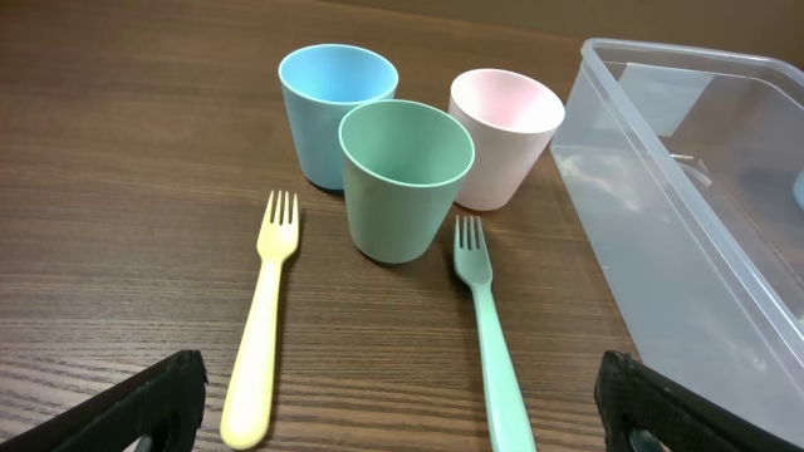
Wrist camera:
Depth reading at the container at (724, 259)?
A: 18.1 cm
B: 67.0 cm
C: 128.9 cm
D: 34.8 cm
A
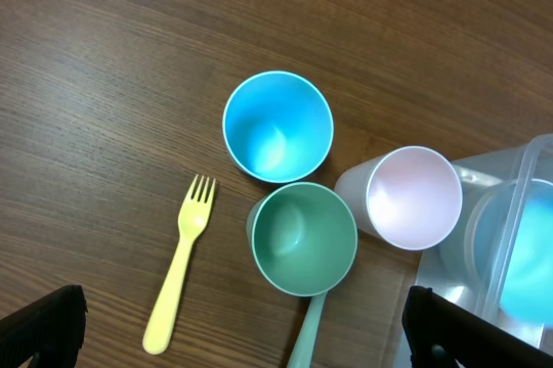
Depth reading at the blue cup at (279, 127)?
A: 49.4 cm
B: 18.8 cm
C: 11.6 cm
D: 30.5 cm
D
